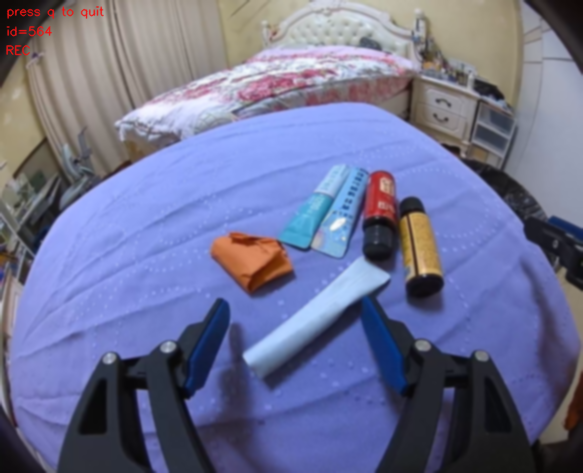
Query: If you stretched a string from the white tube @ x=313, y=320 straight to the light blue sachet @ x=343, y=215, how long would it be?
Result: Approx. 0.080 meters
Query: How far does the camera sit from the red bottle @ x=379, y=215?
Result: Approx. 0.134 meters
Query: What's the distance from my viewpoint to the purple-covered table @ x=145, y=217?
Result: Approx. 0.201 meters
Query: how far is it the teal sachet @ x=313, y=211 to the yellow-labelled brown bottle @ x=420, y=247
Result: Approx. 0.079 meters
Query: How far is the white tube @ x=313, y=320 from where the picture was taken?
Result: Approx. 0.109 meters
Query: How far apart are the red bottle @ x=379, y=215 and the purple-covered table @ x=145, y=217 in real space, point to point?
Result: Approx. 0.225 meters
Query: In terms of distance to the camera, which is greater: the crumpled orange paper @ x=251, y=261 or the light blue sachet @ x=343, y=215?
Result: The light blue sachet
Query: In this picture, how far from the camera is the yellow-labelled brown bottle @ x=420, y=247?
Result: Approx. 0.115 meters
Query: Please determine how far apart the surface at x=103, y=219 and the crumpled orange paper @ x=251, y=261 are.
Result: Approx. 0.258 meters
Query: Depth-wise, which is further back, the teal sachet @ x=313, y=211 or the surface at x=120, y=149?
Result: The surface at x=120, y=149
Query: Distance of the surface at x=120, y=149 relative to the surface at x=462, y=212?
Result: Approx. 2.935 meters
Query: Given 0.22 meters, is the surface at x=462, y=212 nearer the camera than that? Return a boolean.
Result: True
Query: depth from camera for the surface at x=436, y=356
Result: Approx. 0.062 meters
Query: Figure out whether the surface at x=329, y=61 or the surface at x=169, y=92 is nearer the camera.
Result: The surface at x=329, y=61
